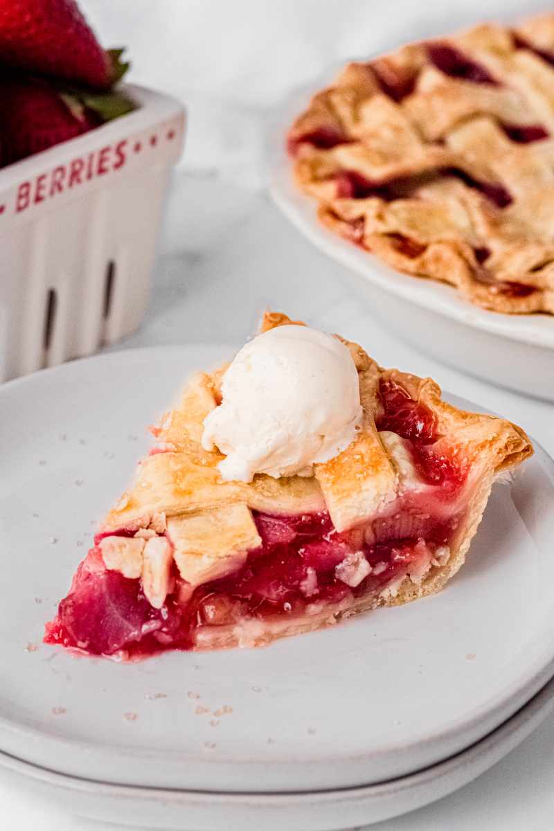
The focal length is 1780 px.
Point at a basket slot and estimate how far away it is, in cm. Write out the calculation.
Position in the image: (58, 323)
Edges: (54, 365), (63, 273)
Apparent size = sqrt((63 - 54)**2 + (365 - 273)**2) = 92 px
Physical size ~ 3.0 cm
Depth = focal length * physical size / apparent size = 1780 * 3.0 / 92 = 58.0 cm
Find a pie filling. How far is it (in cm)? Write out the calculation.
Position in the image: (284, 560)
Edges: (48, 640), (467, 487)
Apparent size = sqrt((467 - 48)**2 + (640 - 487)**2) = 446 px
Physical size ~ 11.5 cm
Depth = focal length * physical size / apparent size = 1780 * 11.5 / 446 = 45.9 cm
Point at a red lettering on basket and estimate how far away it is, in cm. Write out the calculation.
Position in the image: (71, 174)
Edges: (0, 212), (133, 145)
Apparent size = sqrt((133 - 0)**2 + (212 - 145)**2) = 149 px
Physical size ~ 4.6 cm
Depth = focal length * physical size / apparent size = 1780 * 4.6 / 149 = 55.0 cm
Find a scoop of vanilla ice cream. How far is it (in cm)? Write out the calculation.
Position in the image: (284, 406)
Edges: (220, 472), (343, 344)
Apparent size = sqrt((343 - 220)**2 + (472 - 344)**2) = 178 px
Physical size ~ 4.6 cm
Depth = focal length * physical size / apparent size = 1780 * 4.6 / 178 = 46.0 cm
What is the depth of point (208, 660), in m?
0.439
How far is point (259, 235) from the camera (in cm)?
69.6
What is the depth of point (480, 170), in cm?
64.6
